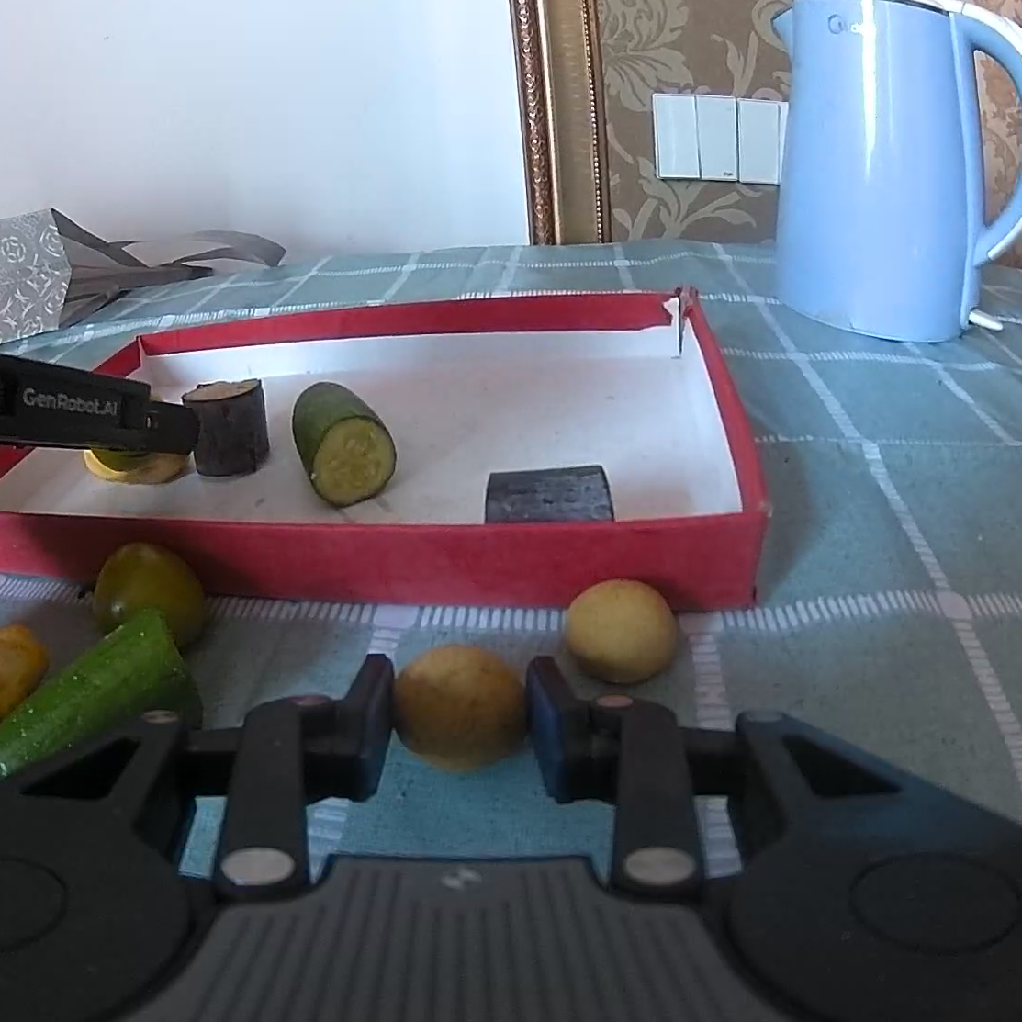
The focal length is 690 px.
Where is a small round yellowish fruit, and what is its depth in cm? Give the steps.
Pixel: (620, 629)
Opposite edges: (564, 631), (677, 631)
Span in the image = 677 - 564 = 113 px
Real span ≈ 3.0 cm
Distance from the camera = focal length × real span / span in the image = 690 × 3.0 / 113 = 18.3 cm
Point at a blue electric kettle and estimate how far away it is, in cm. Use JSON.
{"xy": [885, 240], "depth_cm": 34.8}
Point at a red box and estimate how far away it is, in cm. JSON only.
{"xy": [620, 380], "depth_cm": 32.0}
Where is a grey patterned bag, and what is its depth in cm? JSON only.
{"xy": [33, 273], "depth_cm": 53.8}
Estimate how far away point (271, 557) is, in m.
0.204
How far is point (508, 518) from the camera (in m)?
0.187
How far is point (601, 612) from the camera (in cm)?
17.1
